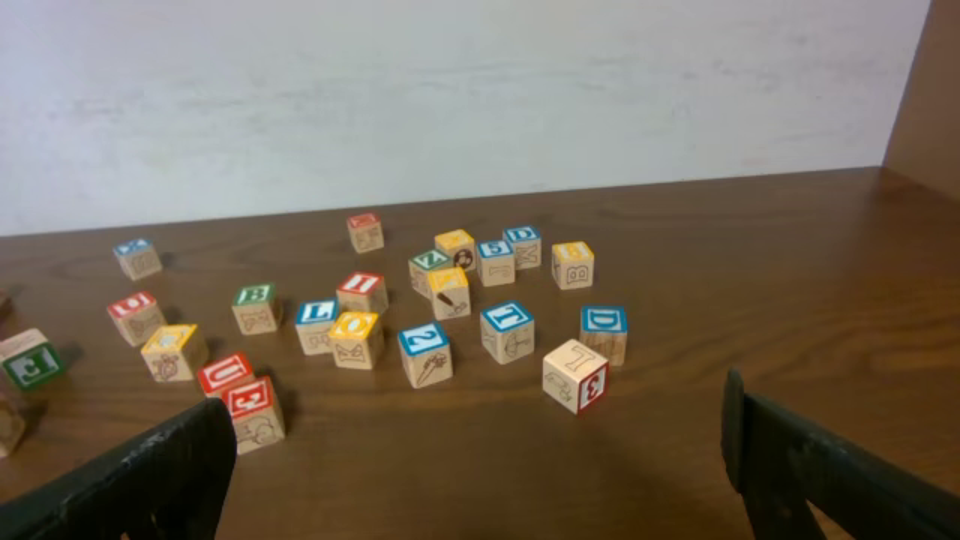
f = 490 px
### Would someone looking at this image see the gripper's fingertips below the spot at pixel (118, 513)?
No

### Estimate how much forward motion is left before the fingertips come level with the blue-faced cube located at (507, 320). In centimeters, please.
23.1 centimeters

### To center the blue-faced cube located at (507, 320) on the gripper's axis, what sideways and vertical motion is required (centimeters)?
Right: 2.2 centimeters, down: 10.8 centimeters

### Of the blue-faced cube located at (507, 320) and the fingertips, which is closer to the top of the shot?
The blue-faced cube located at (507, 320)

